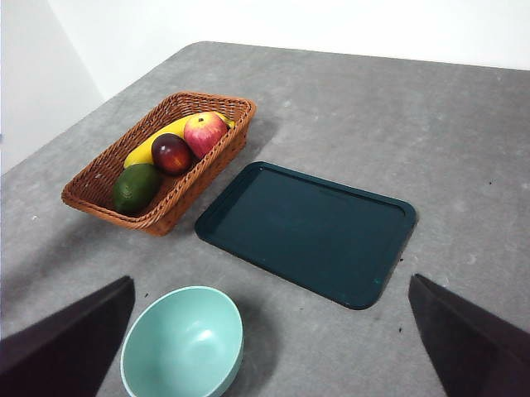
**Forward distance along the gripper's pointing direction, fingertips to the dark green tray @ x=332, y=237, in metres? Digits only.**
0.319

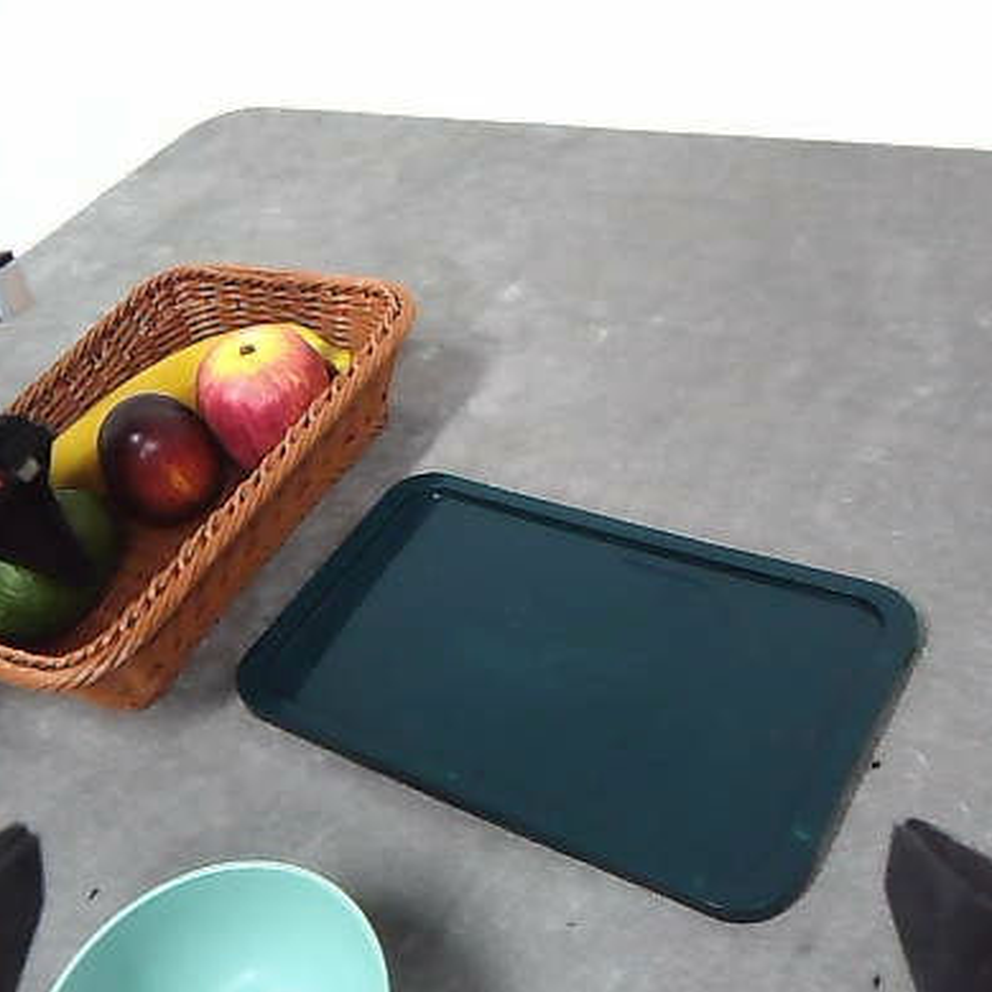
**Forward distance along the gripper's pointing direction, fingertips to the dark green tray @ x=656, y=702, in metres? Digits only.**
0.320

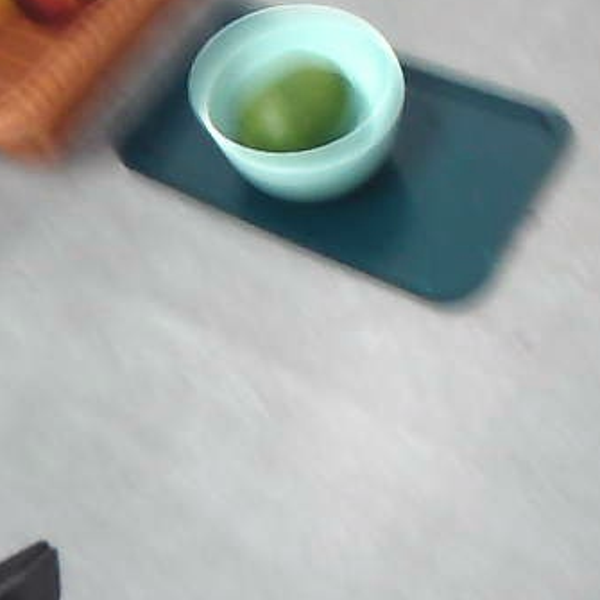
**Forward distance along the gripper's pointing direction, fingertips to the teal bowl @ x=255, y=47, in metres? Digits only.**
0.434

